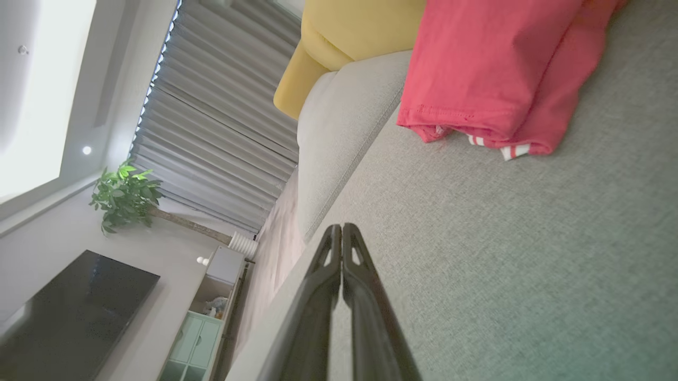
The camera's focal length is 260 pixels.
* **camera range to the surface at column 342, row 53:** 5 ft
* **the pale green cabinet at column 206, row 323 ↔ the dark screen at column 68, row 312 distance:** 3 ft
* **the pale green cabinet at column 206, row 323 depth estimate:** 7 ft
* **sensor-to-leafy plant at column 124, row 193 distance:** 9 ft
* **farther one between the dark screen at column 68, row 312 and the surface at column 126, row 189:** The surface at column 126, row 189
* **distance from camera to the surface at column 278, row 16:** 10 ft
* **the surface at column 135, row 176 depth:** 10 ft
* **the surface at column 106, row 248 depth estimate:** 8 ft
